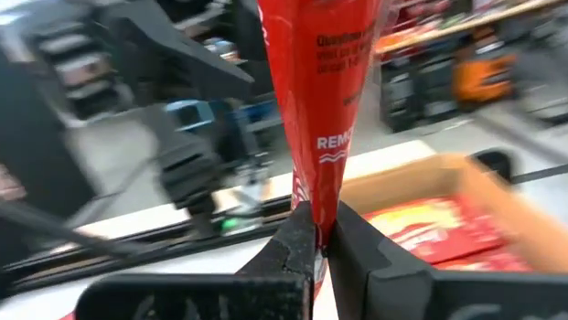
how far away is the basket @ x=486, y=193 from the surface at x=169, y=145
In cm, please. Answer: ~38.7 cm
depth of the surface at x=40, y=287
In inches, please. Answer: ~18.9 in
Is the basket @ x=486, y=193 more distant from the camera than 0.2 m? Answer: yes
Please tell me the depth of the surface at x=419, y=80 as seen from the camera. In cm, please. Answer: ~243.9 cm
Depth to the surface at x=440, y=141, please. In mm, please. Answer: ~2202 mm
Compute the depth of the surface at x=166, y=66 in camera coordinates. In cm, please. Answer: ~17.0 cm
